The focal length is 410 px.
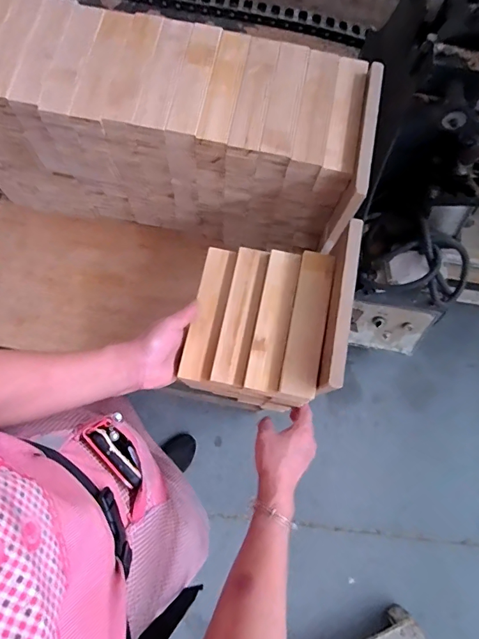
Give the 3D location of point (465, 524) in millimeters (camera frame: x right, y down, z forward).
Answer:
(691, 625, 1252)

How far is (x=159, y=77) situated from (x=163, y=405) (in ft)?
3.314

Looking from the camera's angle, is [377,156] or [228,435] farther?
[228,435]

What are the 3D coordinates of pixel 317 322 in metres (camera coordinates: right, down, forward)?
(0.095, 0.004, 0.502)

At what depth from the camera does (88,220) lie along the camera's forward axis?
78.8 cm

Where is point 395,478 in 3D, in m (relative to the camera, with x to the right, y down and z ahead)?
(0.494, 0.505, 1.299)

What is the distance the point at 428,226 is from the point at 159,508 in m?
0.864

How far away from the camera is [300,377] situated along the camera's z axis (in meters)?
0.483

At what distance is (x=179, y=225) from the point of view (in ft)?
2.488

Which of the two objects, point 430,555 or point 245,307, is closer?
point 245,307

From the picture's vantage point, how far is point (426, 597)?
119.9 centimetres

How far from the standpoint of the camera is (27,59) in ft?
1.804

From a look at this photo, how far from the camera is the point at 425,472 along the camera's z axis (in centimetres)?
130.3

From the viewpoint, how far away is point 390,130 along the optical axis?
91.9 centimetres

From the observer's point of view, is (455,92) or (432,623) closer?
(455,92)

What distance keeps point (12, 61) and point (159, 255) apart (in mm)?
365

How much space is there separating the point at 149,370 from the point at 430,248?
794 mm

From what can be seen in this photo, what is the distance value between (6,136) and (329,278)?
0.521m

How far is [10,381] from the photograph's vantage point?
0.394 meters

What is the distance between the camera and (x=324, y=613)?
3.983ft

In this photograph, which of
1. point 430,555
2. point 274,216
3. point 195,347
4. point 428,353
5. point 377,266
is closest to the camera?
point 195,347

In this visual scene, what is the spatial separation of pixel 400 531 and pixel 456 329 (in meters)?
0.686

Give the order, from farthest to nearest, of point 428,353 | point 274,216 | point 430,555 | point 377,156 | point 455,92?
point 428,353
point 430,555
point 377,156
point 455,92
point 274,216
